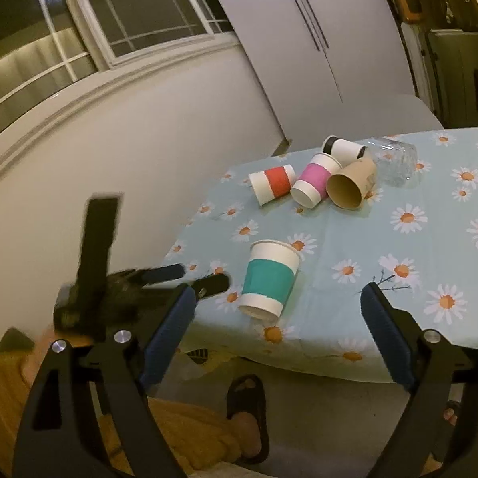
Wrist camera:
Question: If a gradient fades the image to black at its top edge, which of the teal-banded cup @ 273,265 or the brown cup @ 346,187 would be dimmed more?
Answer: The brown cup.

Question: To make the teal-banded cup @ 273,265 bump the brown cup @ 346,187 by a sideways shove, should the shove go leftward or rightward, as the camera sees it?
Answer: Rightward.

Question: If the teal-banded cup @ 273,265 and the brown cup @ 346,187 were accidentally swapped, on which side of the brown cup @ 346,187 would the teal-banded cup @ 273,265 then be, right or left?
Answer: Right.

Question: A scan reads the image's pixels row by row starting from the top. Which does it reach first, the brown cup @ 346,187 or the teal-banded cup @ 273,265?
Answer: The brown cup.

